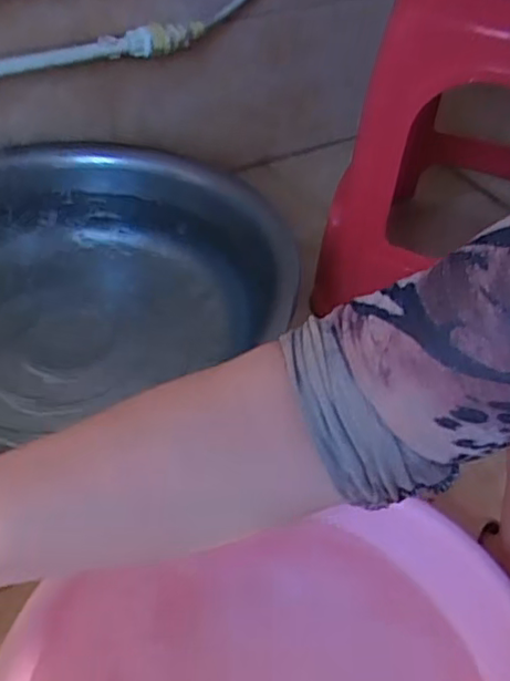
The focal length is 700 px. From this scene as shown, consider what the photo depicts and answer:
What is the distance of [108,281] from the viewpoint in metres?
0.953

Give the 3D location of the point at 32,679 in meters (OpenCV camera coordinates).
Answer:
(-0.154, 0.236, 0.501)

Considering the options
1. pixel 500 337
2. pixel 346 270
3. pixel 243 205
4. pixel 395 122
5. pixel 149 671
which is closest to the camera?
pixel 500 337

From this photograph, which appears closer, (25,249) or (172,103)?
(25,249)

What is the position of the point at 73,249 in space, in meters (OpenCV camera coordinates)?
(-0.260, -0.131, 1.024)

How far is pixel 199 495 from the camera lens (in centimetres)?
28.7

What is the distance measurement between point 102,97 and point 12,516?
3.208ft

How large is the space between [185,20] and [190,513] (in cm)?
104.5

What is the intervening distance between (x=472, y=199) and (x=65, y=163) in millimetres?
739

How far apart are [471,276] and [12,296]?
0.782 metres

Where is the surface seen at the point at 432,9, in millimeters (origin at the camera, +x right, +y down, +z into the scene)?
(195, -364, 748)

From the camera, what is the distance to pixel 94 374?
892mm

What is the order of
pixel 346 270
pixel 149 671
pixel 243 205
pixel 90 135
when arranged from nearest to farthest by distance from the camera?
1. pixel 149 671
2. pixel 346 270
3. pixel 243 205
4. pixel 90 135

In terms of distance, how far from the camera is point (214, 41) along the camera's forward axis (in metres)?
1.202

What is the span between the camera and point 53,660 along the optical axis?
20.12 inches

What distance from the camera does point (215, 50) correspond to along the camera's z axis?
1211 millimetres

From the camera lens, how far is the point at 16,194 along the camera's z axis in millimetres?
1037

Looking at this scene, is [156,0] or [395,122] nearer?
[395,122]

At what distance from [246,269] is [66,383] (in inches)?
11.61

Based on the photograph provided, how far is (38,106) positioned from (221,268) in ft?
1.256

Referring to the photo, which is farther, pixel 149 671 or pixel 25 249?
pixel 25 249

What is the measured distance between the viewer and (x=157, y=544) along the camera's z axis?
0.961 ft

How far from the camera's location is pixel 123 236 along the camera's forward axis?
1046mm
